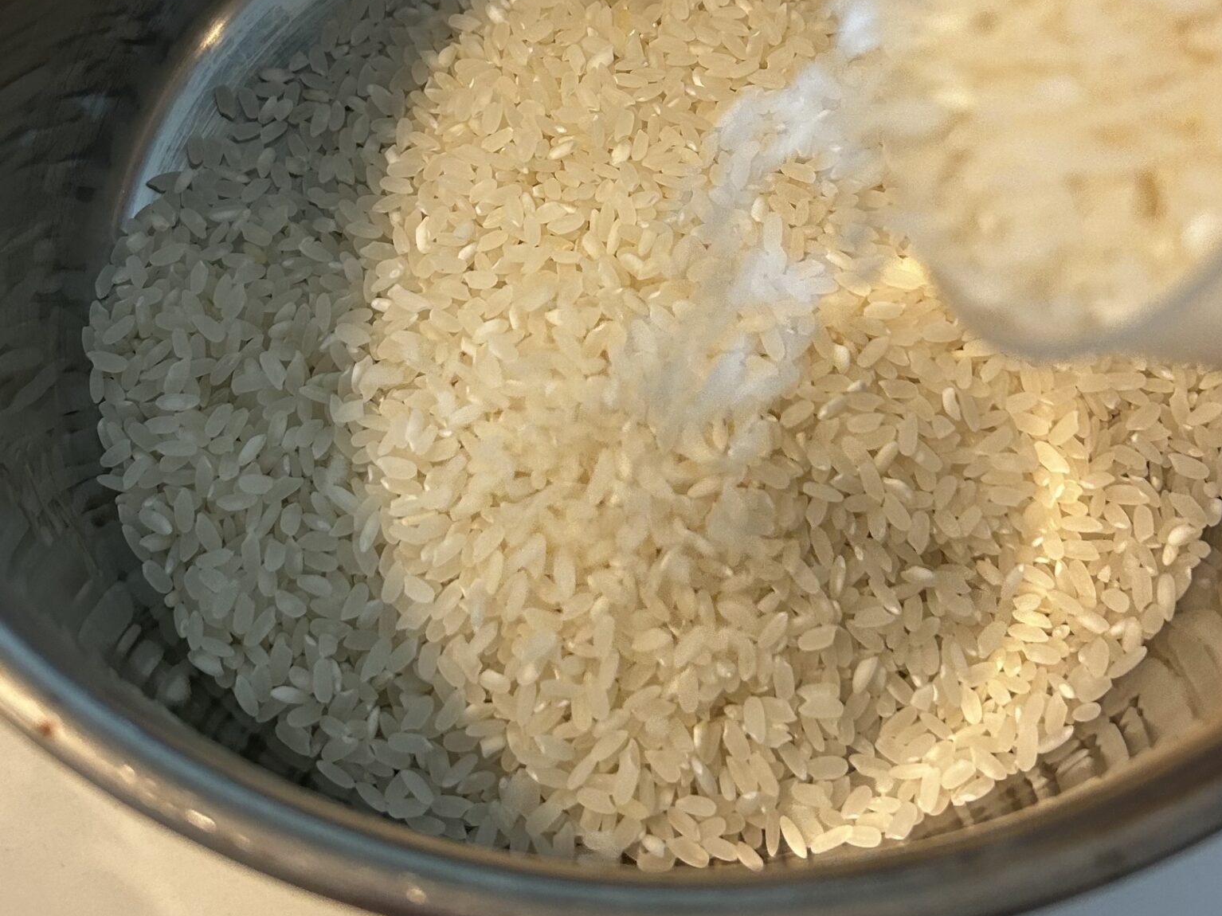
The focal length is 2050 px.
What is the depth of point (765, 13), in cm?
31.6
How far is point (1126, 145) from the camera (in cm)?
21.4
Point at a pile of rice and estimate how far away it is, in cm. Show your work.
Position in the image: (586, 414)
Edge pixels: (219, 104), (1092, 716)
Size in pixels = √((1092 − 219)² + (716 − 104)²) = 1066 px
Real size ≈ 14.5 cm
Depth = focal length × real size ÷ size in pixels = 2050 × 14.5 ÷ 1066 = 27.9 cm
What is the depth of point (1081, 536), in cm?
27.4
